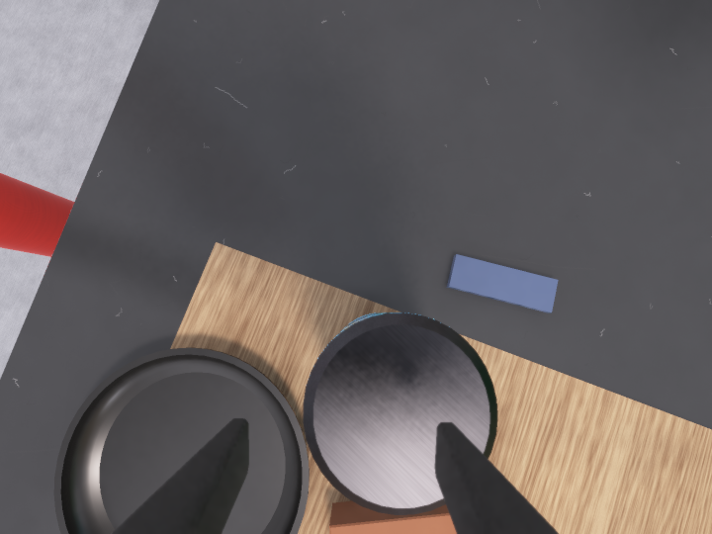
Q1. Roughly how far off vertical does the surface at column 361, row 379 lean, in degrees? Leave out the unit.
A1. 90

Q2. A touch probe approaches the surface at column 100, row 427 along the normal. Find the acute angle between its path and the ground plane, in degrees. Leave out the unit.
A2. 60

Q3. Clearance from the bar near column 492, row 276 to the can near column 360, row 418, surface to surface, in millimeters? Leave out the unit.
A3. 34

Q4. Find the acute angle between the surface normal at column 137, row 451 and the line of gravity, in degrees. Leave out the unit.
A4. 0

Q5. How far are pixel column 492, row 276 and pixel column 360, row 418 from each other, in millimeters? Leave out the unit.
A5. 156

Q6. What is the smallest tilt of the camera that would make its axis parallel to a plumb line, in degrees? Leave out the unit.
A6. 7

